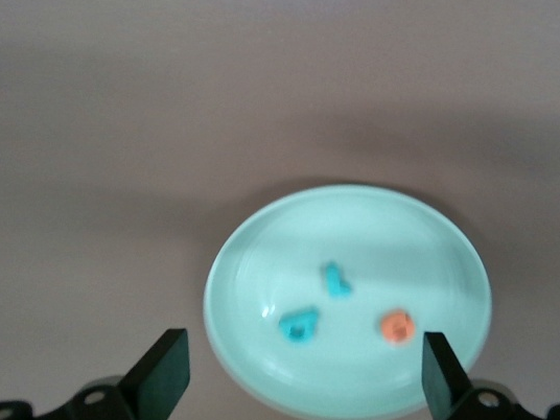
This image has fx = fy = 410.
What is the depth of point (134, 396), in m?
0.113
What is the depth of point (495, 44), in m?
0.243
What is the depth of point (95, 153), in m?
0.273
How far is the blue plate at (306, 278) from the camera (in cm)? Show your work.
Actual size ≈ 19.8 cm
Opposite edges: (204, 304), (490, 304)
Apparent size = 490 - 204 = 286 px
Distance from the camera = focal length × actual size / apparent size = 410 × 19.8 / 286 = 28.4 cm
